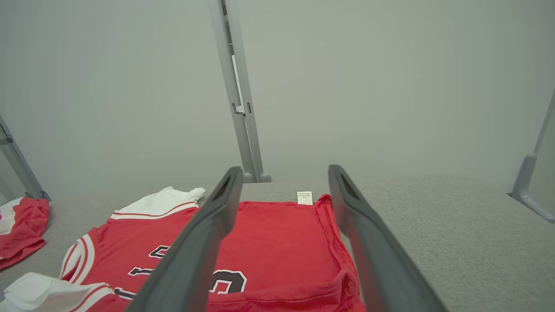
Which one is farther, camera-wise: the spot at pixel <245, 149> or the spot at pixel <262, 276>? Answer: the spot at pixel <245, 149>
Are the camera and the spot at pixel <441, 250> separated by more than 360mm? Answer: no
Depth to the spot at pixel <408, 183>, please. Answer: 422mm
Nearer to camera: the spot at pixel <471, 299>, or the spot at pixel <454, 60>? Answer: the spot at pixel <471, 299>
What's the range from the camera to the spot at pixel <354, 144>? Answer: 731mm
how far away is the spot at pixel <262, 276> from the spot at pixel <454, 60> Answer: 766mm
